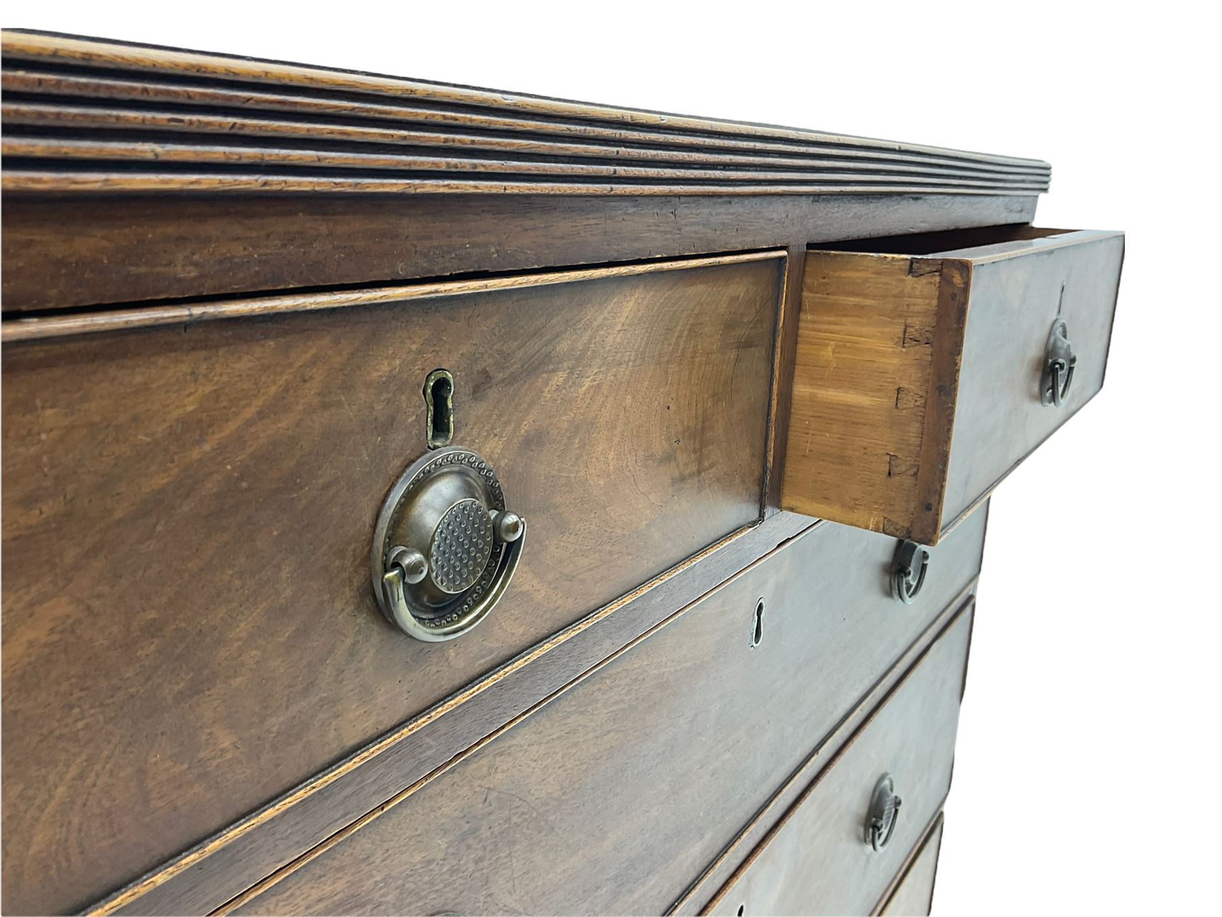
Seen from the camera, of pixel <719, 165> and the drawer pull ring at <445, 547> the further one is pixel <719, 165>.
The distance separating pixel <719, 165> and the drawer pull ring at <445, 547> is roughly 219 mm.
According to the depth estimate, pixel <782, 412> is 797 mm from the camera.
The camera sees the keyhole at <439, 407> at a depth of 581 mm.
